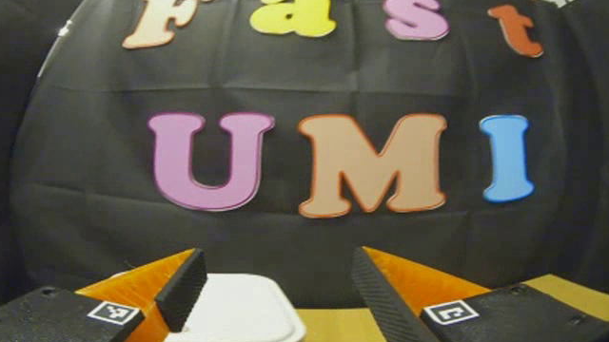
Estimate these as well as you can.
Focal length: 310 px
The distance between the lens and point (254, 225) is 26.9 inches.
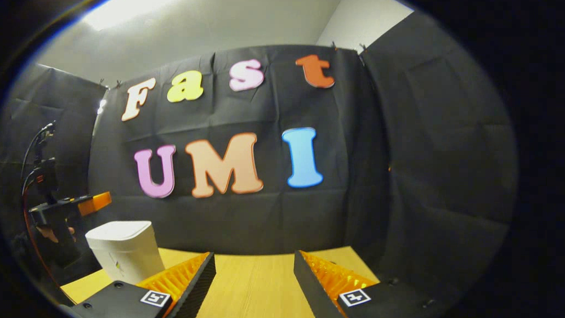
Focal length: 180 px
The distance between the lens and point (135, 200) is 28.1 inches.
